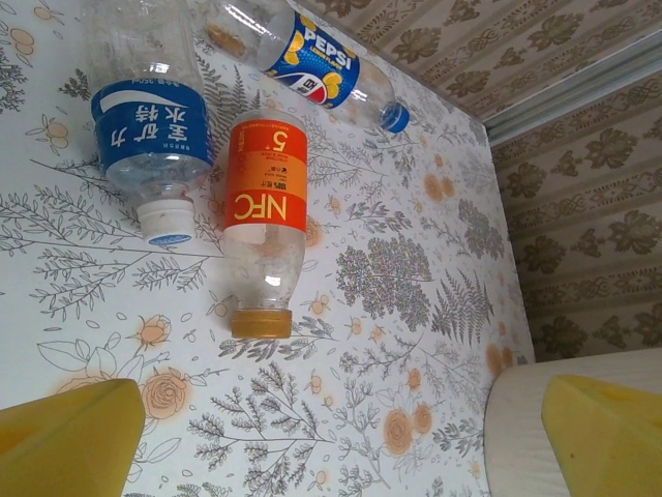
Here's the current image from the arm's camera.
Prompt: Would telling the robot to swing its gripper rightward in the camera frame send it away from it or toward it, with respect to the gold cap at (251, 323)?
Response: away from it

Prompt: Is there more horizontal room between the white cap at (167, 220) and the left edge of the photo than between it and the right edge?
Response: no

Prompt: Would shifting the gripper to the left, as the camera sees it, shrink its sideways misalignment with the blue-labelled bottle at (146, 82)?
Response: yes

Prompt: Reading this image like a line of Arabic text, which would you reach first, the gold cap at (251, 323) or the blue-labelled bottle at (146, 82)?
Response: the gold cap

